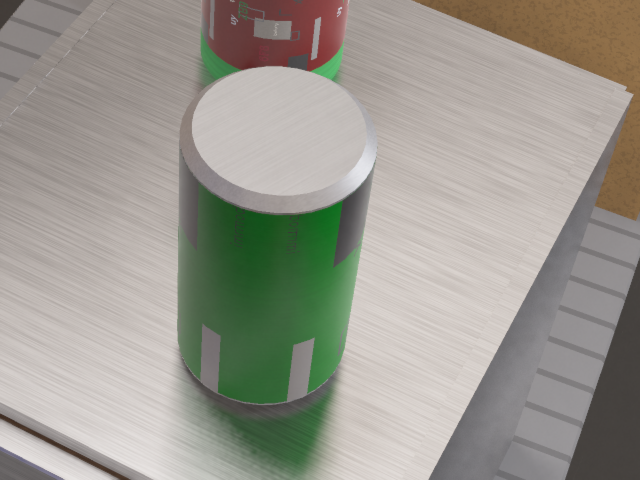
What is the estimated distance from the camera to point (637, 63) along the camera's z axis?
3.125ft

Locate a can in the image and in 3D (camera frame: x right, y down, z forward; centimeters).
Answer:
(270, 230), at (-1.6, -0.3, 48.1)

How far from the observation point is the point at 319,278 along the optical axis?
50.8cm

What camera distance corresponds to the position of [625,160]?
1.017m

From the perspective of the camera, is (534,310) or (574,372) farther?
(574,372)

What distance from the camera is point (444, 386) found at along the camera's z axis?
1.901 ft

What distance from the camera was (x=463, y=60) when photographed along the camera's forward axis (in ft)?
2.278

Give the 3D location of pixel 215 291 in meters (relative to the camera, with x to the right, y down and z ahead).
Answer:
(-0.036, 0.018, 0.516)

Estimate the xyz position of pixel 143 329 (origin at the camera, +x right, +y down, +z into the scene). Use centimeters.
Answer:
(-6.9, 3.5, 58.5)

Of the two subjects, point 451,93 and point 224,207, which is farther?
point 451,93

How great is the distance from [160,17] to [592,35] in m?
0.357

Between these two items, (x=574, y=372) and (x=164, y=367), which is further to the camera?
(x=574, y=372)

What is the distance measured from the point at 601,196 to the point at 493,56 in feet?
1.236

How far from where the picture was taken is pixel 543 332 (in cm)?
79.0

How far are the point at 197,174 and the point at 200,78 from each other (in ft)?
0.656

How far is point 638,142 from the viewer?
3.283 ft

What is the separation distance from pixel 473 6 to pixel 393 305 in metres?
0.418

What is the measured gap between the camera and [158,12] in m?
0.698
